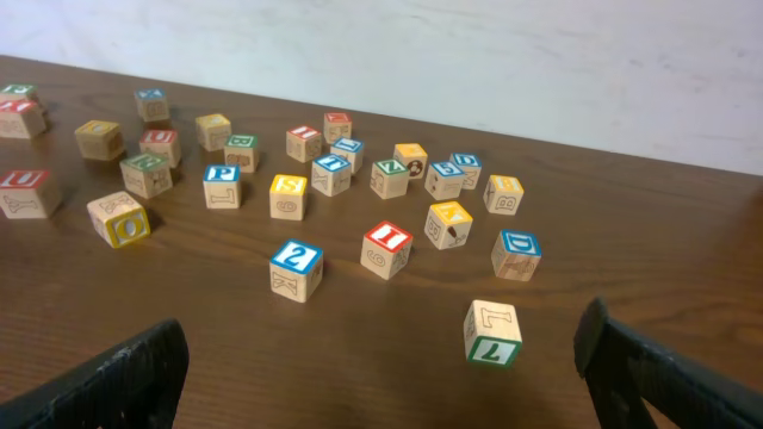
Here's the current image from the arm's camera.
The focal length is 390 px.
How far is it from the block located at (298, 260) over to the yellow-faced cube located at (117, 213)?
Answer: Straight line: 0.147 metres.
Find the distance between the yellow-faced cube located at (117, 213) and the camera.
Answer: Roughly 0.294 metres.
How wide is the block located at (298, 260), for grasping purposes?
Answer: Roughly 0.039 metres.
